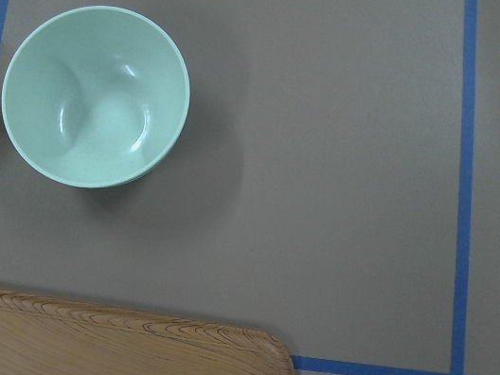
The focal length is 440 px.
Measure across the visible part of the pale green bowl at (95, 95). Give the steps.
Real span ≈ 13.5 cm
Edge pixels: (1, 97), (189, 97)
Span in pixels = 189 − 1 = 188 px
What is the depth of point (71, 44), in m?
0.340
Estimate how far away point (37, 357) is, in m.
0.336
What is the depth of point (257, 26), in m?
0.377
